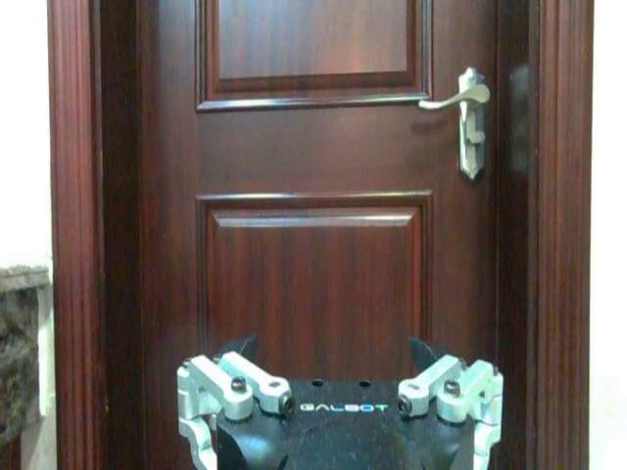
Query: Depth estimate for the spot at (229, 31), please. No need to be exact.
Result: 59cm
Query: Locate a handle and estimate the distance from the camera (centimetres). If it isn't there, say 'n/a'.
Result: (463, 109), 55cm
